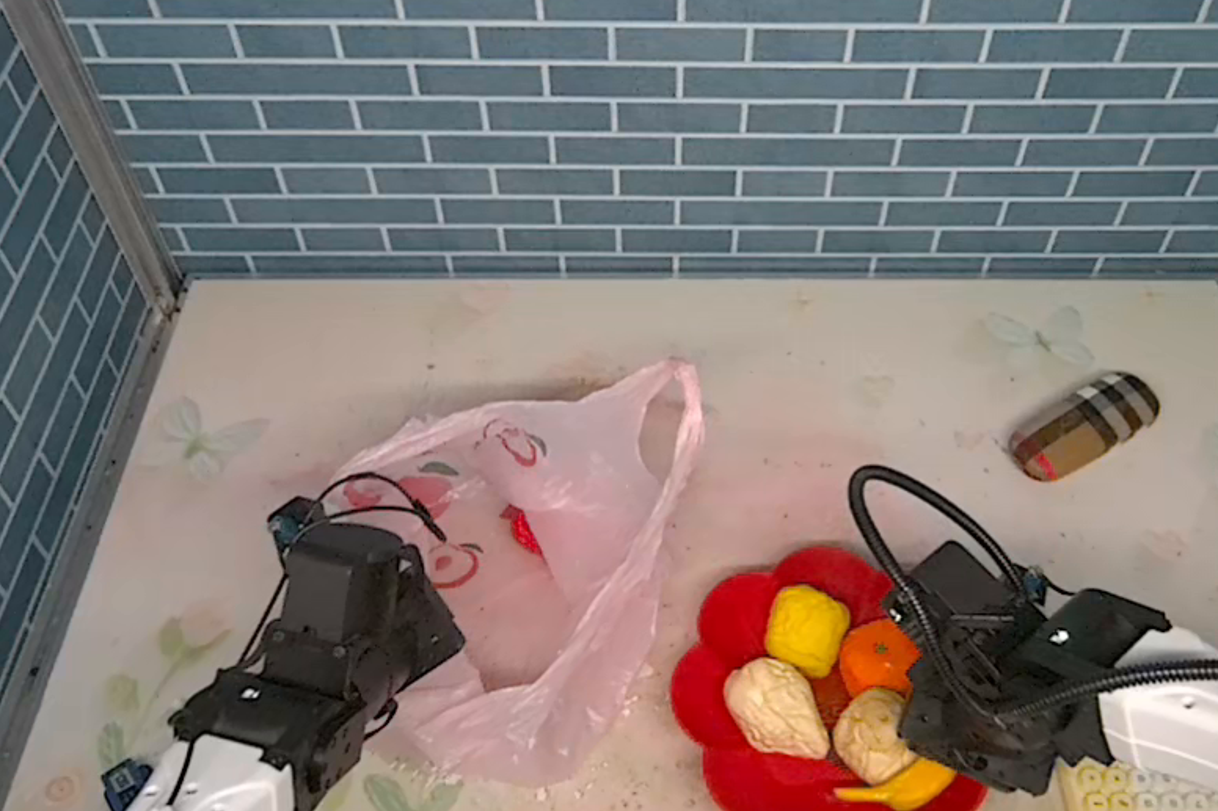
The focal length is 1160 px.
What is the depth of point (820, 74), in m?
1.069
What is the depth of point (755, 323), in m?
1.224
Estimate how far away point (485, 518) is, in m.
1.033
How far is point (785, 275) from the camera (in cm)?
124.7
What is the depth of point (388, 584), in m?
0.679
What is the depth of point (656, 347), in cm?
119.2
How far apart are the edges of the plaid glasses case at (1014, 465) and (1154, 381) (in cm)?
17.1
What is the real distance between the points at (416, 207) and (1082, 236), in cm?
70.4
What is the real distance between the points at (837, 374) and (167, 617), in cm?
65.6
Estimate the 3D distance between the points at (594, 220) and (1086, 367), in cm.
52.7
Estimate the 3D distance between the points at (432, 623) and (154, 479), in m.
0.451
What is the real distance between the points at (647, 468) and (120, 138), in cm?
63.1
